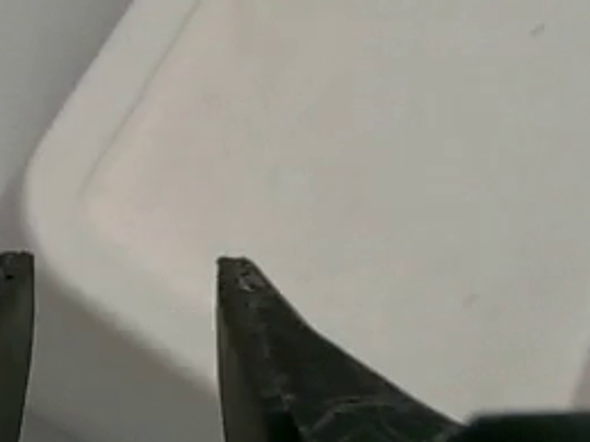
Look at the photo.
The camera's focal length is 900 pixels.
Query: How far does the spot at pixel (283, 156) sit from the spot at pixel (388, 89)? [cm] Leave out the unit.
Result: 5
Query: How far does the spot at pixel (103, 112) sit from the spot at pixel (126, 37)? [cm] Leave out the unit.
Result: 2
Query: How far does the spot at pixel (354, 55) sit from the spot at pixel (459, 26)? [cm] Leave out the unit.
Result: 4
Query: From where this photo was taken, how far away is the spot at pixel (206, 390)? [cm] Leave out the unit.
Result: 21
